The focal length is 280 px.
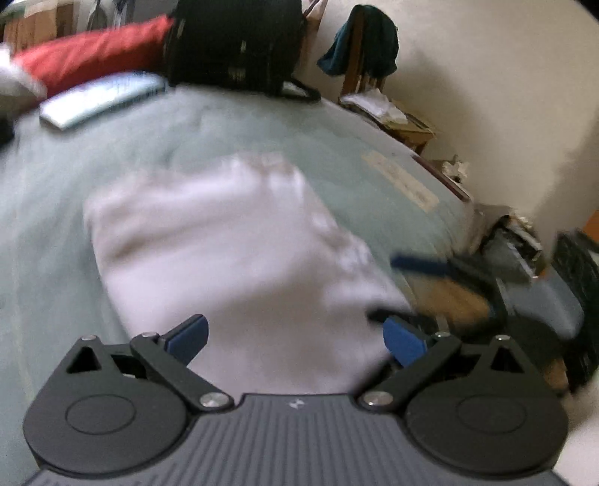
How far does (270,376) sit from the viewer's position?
175mm

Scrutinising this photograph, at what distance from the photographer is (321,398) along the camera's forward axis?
2.38 inches

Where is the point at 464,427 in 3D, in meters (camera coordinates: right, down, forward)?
(0.038, 0.039, 0.045)

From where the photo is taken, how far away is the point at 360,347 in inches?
8.38

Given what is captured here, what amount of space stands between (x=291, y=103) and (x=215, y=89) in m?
0.19

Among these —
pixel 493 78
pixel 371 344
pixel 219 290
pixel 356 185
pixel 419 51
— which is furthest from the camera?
pixel 419 51

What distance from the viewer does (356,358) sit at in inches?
8.13

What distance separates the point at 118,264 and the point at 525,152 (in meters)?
1.64

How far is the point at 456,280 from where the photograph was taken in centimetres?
21.5

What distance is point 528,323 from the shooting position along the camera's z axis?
5.21 inches

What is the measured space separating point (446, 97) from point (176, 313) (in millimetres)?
1615

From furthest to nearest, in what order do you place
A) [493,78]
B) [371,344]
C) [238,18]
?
[493,78]
[238,18]
[371,344]

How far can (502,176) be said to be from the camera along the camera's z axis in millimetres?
1164

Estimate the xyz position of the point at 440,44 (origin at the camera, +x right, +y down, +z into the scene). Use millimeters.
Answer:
(772, -1122, 1042)

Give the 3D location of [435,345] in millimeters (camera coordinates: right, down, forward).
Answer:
(48, 33, 85)

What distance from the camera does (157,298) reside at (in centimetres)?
17.5

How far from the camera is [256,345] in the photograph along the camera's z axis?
180 mm

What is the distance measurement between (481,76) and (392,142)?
3.453 feet

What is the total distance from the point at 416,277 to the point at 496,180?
1.38 metres

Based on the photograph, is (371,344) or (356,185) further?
(356,185)

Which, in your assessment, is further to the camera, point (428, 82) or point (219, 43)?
point (428, 82)

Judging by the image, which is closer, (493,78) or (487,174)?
(493,78)

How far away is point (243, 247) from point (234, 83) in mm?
553
